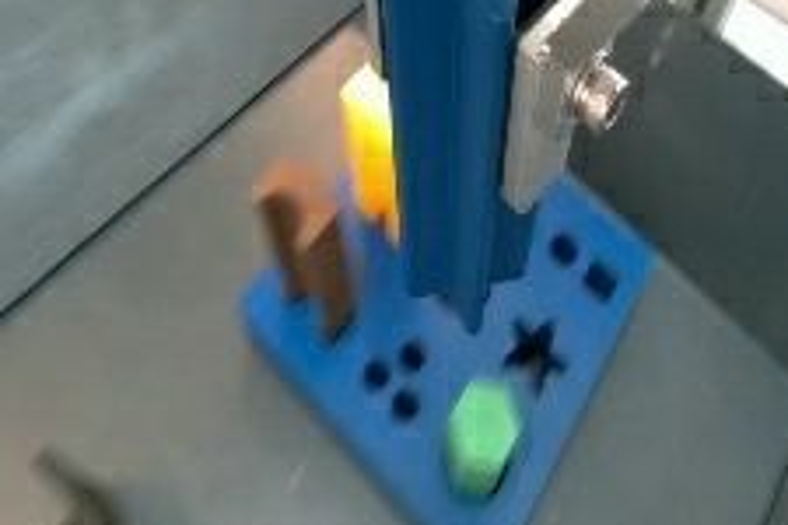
quick one: does the tall yellow block at (365, 110) move right or left to get to the green hexagonal peg at (485, 425)?
right
Up or down: where is the tall yellow block at (365, 110) in the image relative to the blue board at (390, 386)?
up
If the green hexagonal peg at (485, 425) marks the destination, how far should the blue board at (390, 386) travel left/right, up/down and forward/back as the camera sees it? Report lengths in mm.
right: 60 / down: 3 / back: 60
Is the green hexagonal peg at (485, 425) narrow enough for the jaws at an opening of 90 mm?
yes
